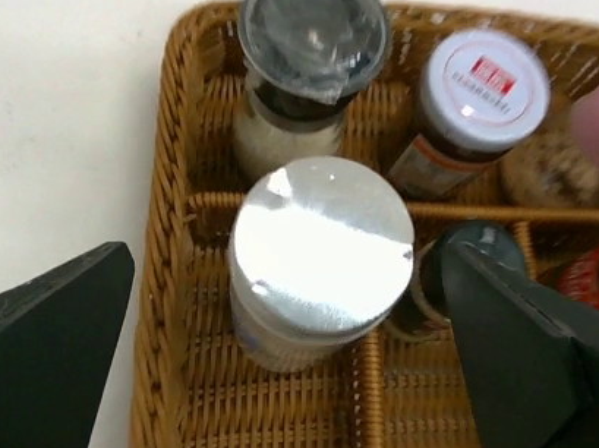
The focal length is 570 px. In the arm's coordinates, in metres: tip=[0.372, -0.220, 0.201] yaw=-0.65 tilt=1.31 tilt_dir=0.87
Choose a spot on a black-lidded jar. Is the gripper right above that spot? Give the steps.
Black-lidded jar: pixel (315, 31)
Where the gripper would land: (273, 281)
Error right in the picture ≈ 0.016 m
Error up in the picture ≈ 0.106 m
Picture right, in the arm's axes = (cos(yaw), sin(yaw)) = (cos(-0.65), sin(-0.65)) = (0.796, -0.605)
Picture up, in the arm's axes = (-sin(yaw), cos(yaw)) = (0.605, 0.796)
Move = error right × picture right + error up × picture up = 0.016 × (0.796, -0.605) + 0.106 × (0.605, 0.796) = (0.077, 0.075) m
Target = tip + move = (0.372, -0.220) + (0.077, 0.075) = (0.449, -0.145) m
Distance to move = √(0.077² + 0.075²) = 0.107 m
Lined up (within 0.02 m)? 0.107 ≥ 0.02, so no
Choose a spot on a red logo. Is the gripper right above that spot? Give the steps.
Red logo: pixel (486, 71)
Where the gripper would land: (273, 281)
Error right in the picture ≈ 0.106 m
Error up in the picture ≈ 0.121 m
Picture right, in the arm's axes = (cos(yaw), sin(yaw)) = (cos(-0.65), sin(-0.65)) = (0.796, -0.605)
Picture up, in the arm's axes = (-sin(yaw), cos(yaw)) = (0.605, 0.796)
Move = error right × picture right + error up × picture up = 0.106 × (0.796, -0.605) + 0.121 × (0.605, 0.796) = (0.158, 0.032) m
Target = tip + move = (0.372, -0.220) + (0.158, 0.032) = (0.530, -0.188) m
Distance to move = √(0.158² + 0.032²) = 0.161 m
Lined up (within 0.02 m)? 0.161 ≥ 0.02, so no
